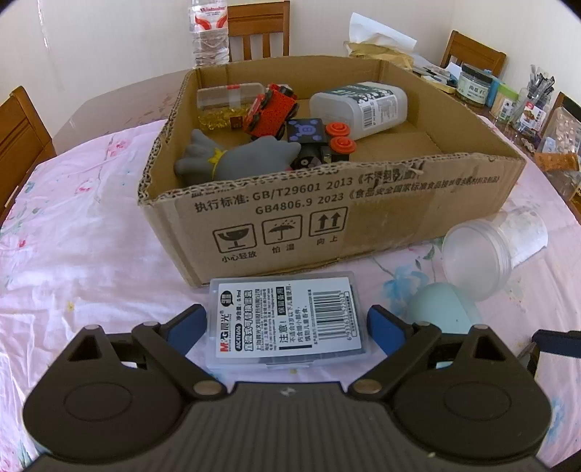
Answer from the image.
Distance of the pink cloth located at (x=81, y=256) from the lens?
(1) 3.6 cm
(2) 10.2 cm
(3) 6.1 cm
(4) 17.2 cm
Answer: (4)
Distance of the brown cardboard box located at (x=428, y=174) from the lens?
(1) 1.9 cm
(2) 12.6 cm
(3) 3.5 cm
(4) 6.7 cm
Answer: (2)
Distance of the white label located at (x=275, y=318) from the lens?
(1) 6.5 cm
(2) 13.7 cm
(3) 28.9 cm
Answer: (2)
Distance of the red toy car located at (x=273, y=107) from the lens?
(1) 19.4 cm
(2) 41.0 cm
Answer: (1)
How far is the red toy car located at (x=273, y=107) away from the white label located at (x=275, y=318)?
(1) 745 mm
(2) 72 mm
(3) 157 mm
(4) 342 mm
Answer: (3)
